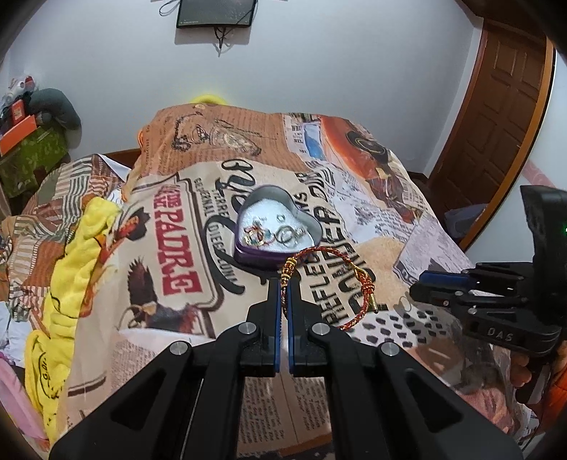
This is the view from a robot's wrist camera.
Prompt: Say the depth of the surface at [232, 324].
Response: About 17.8 centimetres from the camera.

Prompt: am i right that the surface at [148, 352] is further from camera than the surface at [425, 322]
Response: nope

Prompt: Of the surface at [297, 330] and the surface at [378, 213], is the latter farther from the camera?
Response: yep

Prompt: If you stretched a string from the surface at [378, 213] straight to the surface at [339, 98], how long would it be?
Response: They're about 129.5 centimetres apart.

Prompt: what is distance of the surface at [339, 98] to the camera
Response: I'd estimate 127.2 centimetres.

